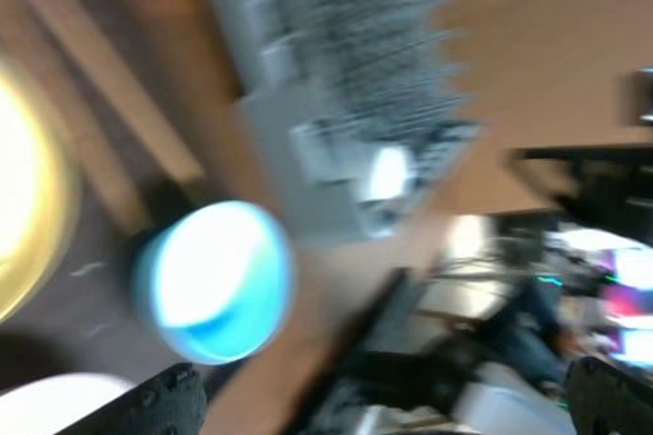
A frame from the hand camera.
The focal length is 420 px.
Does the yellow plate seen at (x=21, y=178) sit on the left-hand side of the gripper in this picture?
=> Yes
